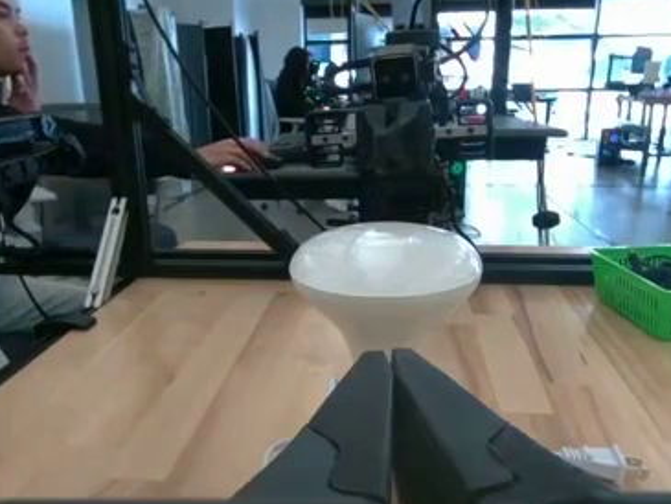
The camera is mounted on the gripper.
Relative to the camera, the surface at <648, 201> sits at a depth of 4615 mm.
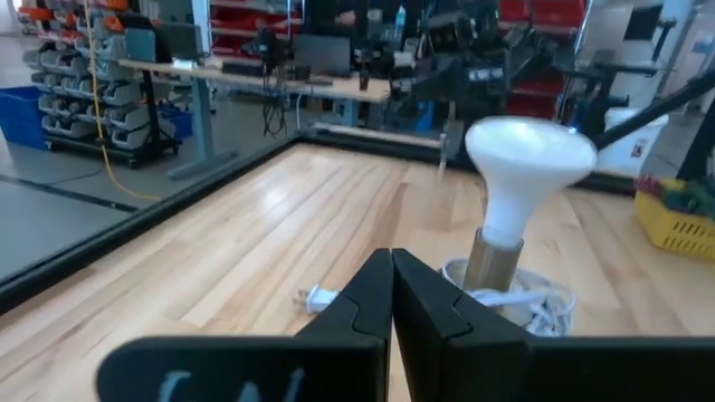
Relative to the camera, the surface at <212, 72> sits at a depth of 2169 mm.
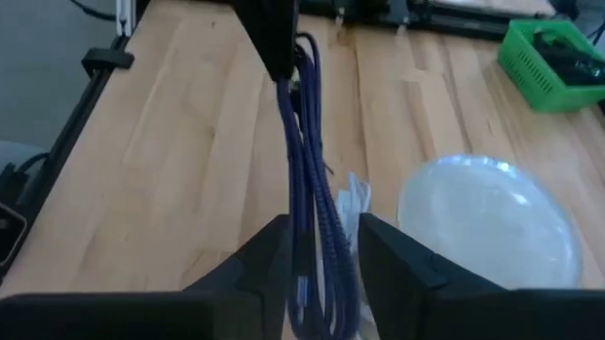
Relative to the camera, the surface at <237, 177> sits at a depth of 349 mm.
